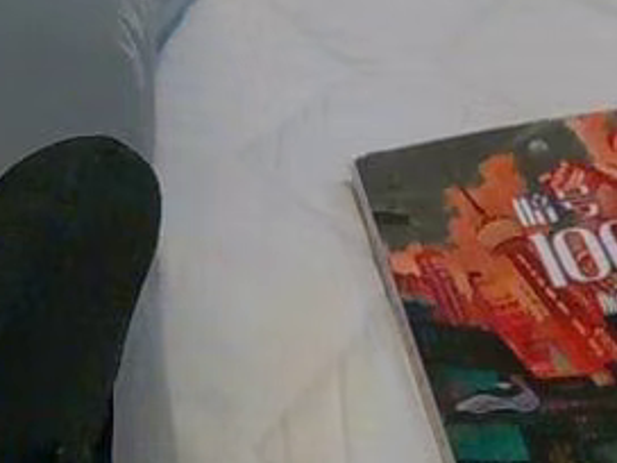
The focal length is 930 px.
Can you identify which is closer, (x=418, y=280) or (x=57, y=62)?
(x=57, y=62)

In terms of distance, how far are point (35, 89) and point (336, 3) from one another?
25.3 centimetres

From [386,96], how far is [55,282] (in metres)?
0.349

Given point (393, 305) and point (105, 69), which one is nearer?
point (105, 69)

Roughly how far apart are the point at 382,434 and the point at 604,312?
8.9cm

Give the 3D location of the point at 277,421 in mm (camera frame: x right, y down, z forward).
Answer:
(-9, 59, 304)

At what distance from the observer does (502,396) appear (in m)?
0.302

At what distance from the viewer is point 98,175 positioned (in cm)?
9.1

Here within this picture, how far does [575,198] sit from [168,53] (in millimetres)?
196

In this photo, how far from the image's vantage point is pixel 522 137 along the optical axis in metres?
0.379

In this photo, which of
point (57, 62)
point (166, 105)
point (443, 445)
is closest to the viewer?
point (57, 62)

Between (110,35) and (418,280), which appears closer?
(110,35)

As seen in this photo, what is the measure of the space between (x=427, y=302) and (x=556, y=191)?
7.5cm

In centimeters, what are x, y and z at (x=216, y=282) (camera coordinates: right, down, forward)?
(-3.2, 1.8, 34.1)

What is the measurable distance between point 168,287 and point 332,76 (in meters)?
0.139

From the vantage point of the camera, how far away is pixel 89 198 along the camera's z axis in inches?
3.42

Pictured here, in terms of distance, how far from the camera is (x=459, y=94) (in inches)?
16.46

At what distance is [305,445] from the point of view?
0.298m

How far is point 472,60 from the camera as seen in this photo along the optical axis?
43.6 centimetres

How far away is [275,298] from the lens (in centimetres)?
33.7

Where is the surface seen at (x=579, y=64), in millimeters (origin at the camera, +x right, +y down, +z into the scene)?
(130, -79, 435)

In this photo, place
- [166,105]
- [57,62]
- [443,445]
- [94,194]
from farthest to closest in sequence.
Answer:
[166,105], [443,445], [57,62], [94,194]

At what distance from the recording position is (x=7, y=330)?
0.227 feet
